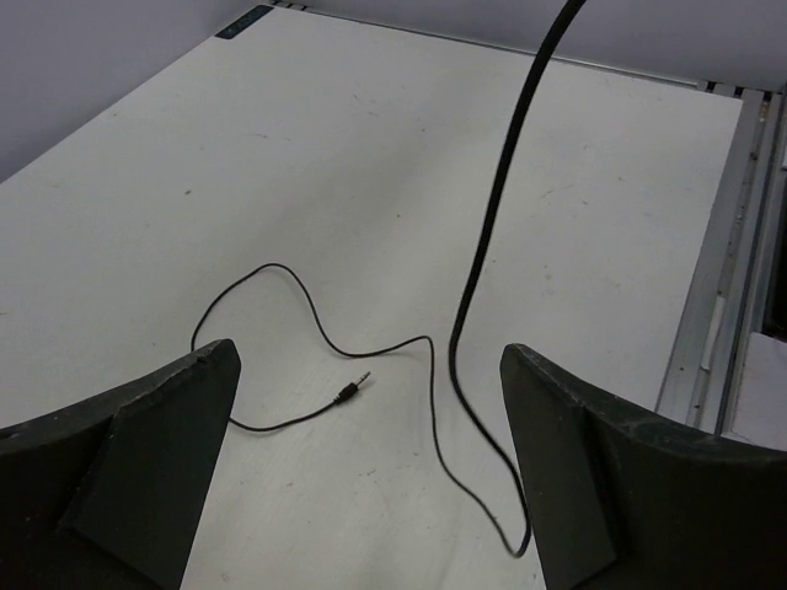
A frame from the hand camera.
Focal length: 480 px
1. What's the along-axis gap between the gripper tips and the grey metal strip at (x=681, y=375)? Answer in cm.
Still 10.1cm.
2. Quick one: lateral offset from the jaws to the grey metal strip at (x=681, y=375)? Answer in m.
Probably 0.225m right.
